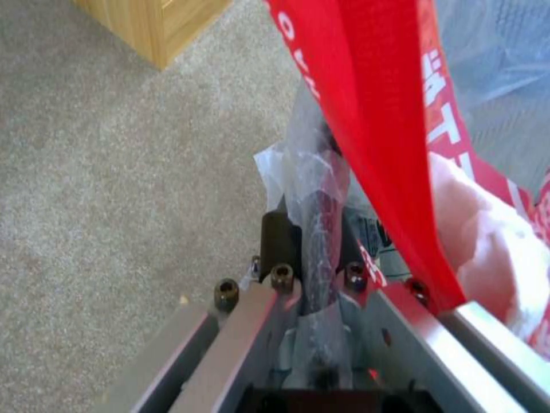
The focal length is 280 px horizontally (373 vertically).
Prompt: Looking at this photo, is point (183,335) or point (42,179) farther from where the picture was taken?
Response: That's point (42,179).

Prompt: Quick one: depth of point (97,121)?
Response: Depth: 461 mm.

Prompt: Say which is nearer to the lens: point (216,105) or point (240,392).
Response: Looks like point (240,392).

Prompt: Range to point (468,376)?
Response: Depth: 61 mm.

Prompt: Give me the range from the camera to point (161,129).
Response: Its depth is about 483 mm.

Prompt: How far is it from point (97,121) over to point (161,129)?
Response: Close to 101 mm.

